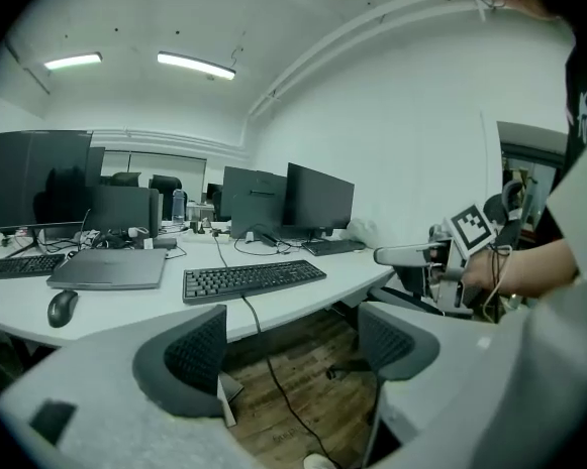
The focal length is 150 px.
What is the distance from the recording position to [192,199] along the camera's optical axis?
3.148 meters

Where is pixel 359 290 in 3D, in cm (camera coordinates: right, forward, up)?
(24.4, 52.2, -21.2)

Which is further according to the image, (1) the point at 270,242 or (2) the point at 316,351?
(2) the point at 316,351

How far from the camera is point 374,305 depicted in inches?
3.04

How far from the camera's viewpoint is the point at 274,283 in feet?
1.371

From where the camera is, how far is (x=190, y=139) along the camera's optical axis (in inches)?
94.88

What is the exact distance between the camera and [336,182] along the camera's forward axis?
101.4cm

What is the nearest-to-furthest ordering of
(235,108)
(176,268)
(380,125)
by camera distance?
(176,268) → (380,125) → (235,108)

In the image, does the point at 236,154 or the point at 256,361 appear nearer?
the point at 256,361

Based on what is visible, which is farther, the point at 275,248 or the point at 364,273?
the point at 275,248

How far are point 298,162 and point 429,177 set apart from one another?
1650 millimetres

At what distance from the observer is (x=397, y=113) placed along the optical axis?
1.001 meters

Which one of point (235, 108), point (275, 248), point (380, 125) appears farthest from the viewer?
point (235, 108)

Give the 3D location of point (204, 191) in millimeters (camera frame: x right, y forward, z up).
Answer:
(-2093, 3232, 1018)

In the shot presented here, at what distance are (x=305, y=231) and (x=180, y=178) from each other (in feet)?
11.280

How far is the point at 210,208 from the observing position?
9.294ft

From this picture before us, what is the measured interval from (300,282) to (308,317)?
1133 millimetres

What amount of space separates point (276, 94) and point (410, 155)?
265.6 centimetres

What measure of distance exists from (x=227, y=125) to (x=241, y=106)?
58.2cm

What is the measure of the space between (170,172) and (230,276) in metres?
3.740

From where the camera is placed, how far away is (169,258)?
47.5 centimetres

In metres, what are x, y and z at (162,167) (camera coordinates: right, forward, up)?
(-2.871, 2.571, 1.445)

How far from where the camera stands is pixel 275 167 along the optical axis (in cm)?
253.3
